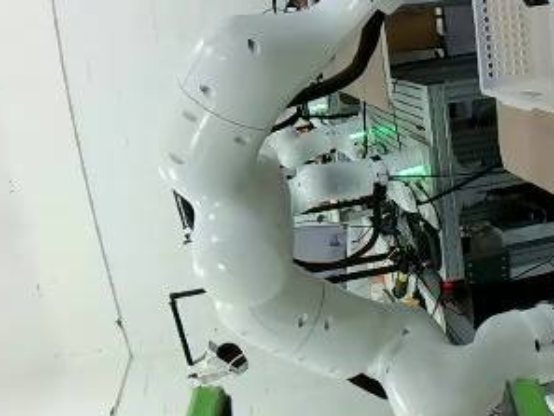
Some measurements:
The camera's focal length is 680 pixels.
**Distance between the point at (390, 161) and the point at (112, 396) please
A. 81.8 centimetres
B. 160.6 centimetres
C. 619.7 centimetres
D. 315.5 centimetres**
D

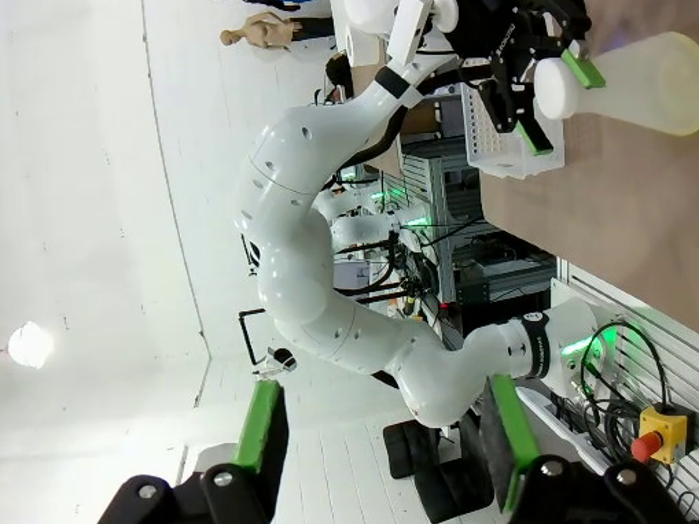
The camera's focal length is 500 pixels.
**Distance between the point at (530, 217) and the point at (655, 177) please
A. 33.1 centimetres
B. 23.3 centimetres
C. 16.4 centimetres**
A

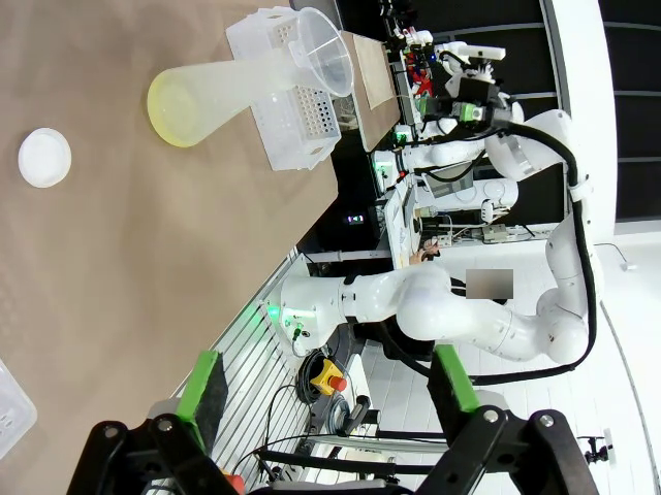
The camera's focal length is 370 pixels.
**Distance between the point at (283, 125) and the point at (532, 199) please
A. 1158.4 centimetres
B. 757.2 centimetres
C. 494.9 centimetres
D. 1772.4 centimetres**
C

